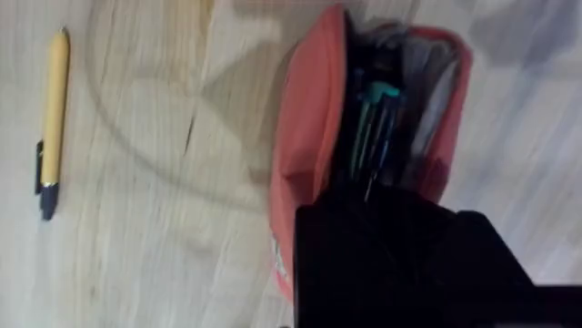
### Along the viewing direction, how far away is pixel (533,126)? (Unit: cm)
About 26.9cm.

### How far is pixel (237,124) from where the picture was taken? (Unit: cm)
About 25.2cm.

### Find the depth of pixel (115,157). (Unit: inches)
About 10.0in.

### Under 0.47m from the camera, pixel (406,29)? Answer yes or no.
Yes.

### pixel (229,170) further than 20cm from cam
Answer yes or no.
Yes.

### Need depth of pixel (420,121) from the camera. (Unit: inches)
About 7.8in.

